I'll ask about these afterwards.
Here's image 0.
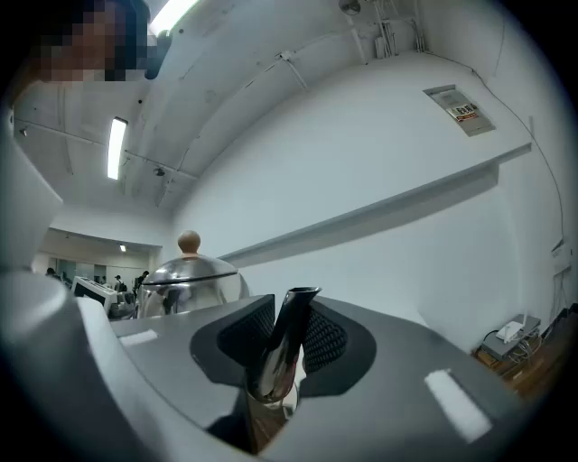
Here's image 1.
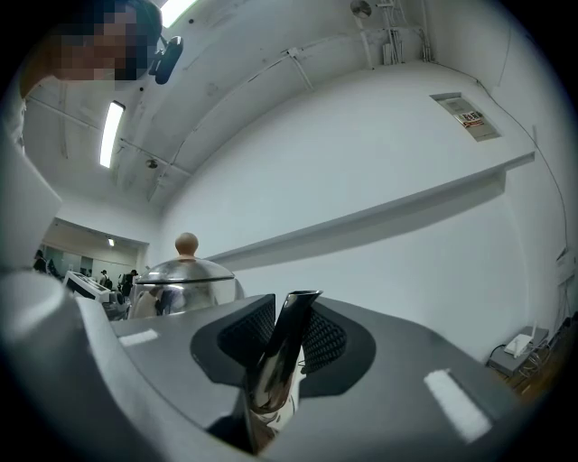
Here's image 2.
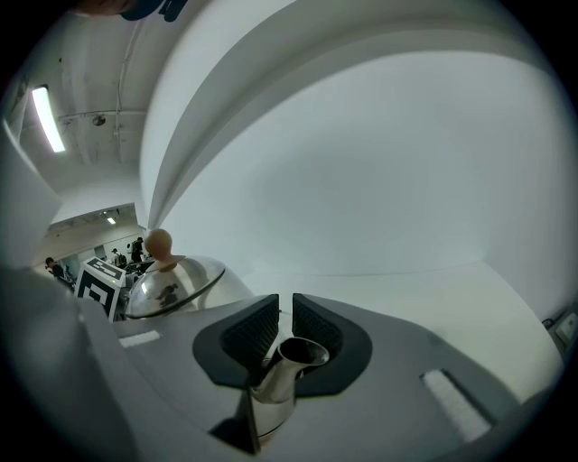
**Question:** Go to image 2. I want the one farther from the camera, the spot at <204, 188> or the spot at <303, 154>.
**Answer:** spot at <204, 188>

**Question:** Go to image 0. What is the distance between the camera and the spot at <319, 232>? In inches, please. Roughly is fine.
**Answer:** 39

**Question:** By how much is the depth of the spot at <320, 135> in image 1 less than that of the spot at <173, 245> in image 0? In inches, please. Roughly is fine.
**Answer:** 67

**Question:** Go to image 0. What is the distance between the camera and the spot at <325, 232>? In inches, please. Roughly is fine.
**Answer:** 38

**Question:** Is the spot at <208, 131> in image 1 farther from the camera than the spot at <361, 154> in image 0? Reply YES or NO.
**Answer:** YES

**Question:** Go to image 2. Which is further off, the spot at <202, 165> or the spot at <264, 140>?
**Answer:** spot at <202, 165>

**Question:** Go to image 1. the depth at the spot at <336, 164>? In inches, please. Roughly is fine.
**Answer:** 30

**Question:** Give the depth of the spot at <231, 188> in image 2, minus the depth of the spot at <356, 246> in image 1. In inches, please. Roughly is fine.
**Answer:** -9

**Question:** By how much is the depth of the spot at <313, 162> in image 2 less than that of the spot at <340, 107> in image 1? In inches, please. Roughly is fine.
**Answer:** 21

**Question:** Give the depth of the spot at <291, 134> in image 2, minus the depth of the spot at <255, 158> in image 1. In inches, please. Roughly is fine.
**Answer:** -32

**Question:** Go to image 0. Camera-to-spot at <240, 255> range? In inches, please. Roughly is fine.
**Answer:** 56

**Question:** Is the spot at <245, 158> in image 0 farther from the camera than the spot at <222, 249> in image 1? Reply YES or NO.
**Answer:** YES

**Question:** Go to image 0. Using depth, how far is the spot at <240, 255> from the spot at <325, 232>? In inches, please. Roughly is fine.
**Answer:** 37

